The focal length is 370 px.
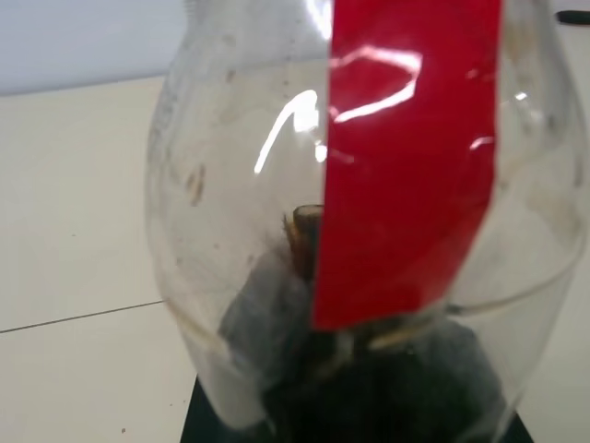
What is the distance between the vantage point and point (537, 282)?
182 millimetres

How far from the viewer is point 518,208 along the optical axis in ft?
0.766

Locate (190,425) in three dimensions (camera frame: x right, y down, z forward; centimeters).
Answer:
(-2.1, 4.0, 7.0)

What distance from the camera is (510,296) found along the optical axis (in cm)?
17.6

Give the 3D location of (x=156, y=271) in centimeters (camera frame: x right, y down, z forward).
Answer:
(-6.9, 2.4, 17.8)

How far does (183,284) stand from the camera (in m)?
0.178

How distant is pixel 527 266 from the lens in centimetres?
19.6

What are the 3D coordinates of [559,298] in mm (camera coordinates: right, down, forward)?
(122, 35, 166)

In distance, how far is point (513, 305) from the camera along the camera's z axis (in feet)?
0.553

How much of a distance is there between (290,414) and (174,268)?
0.145 meters

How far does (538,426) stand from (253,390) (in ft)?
0.323

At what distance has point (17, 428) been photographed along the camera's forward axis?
0.398 ft

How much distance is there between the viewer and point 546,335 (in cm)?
14.6

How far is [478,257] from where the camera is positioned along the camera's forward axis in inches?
8.12
